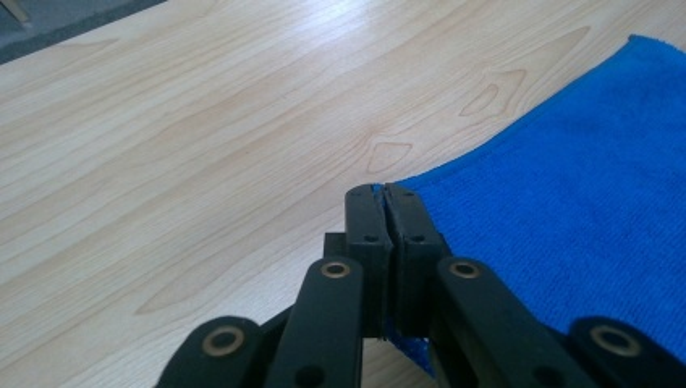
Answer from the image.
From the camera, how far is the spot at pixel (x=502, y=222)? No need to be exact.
18 centimeters.
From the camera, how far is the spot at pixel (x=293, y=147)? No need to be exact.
19 centimeters.
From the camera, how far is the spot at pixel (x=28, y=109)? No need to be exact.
20 centimeters.
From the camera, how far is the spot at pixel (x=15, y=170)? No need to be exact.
18 centimeters.
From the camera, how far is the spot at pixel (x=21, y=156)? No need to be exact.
18 centimeters.
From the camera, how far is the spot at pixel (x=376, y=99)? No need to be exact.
21 centimeters.
